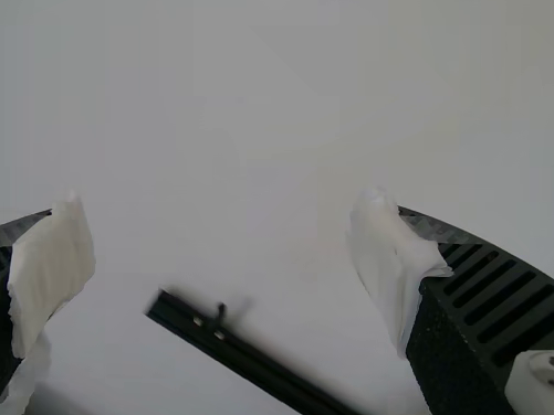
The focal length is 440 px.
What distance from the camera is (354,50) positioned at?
0.470 m

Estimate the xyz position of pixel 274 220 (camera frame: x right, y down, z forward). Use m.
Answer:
(-0.004, 0.018, 0.619)

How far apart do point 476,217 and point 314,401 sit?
44.7cm

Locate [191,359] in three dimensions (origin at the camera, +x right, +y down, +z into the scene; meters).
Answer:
(-0.175, 0.312, 0.871)

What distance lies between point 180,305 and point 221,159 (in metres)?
0.296

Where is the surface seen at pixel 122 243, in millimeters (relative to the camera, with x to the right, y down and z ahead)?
(-269, 63, 738)

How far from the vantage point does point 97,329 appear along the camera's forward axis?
92.0 cm

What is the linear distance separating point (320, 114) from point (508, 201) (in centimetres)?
23.8

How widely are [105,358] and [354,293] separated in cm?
65.3

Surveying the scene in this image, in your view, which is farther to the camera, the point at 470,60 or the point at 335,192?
the point at 335,192

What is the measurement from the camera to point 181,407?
3.294 ft

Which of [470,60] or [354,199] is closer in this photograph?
[470,60]

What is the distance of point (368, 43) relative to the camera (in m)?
0.462

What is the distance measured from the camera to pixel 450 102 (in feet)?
1.552

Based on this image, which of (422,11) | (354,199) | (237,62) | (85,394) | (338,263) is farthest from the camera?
(85,394)

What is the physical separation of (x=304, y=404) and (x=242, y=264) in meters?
0.300

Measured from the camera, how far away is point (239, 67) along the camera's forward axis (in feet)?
1.682

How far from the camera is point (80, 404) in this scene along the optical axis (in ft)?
3.873

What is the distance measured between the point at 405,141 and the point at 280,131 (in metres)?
0.148

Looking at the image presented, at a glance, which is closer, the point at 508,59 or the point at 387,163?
the point at 508,59

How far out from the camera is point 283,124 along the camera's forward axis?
53.7 cm

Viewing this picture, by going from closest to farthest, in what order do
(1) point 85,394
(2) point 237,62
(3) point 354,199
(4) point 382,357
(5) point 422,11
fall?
(5) point 422,11 → (2) point 237,62 → (3) point 354,199 → (4) point 382,357 → (1) point 85,394

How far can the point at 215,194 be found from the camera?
62.5 cm
